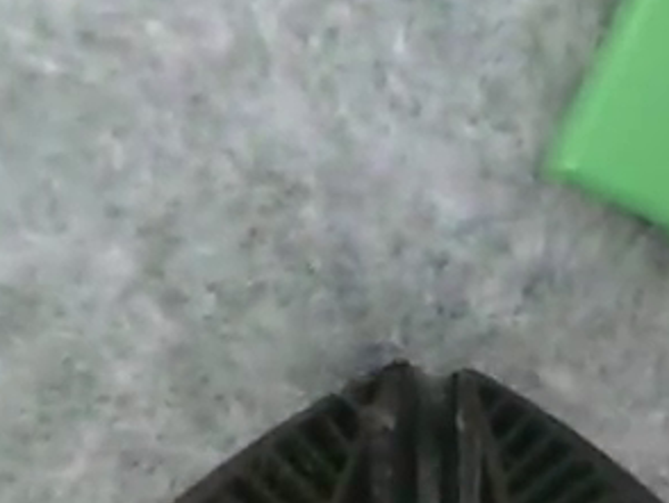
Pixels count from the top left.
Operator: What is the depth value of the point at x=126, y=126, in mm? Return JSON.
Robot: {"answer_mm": 110}
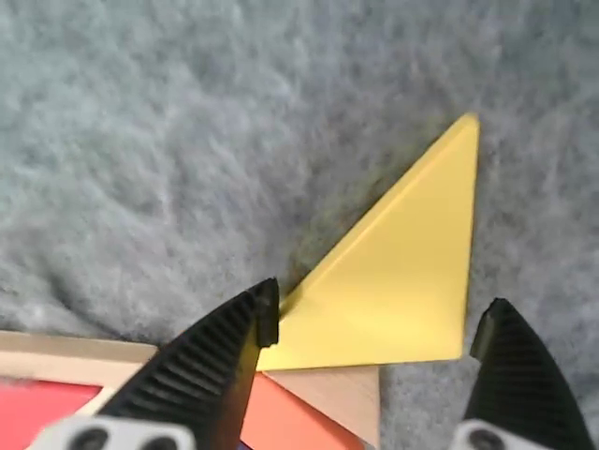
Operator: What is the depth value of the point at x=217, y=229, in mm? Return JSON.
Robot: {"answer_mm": 121}
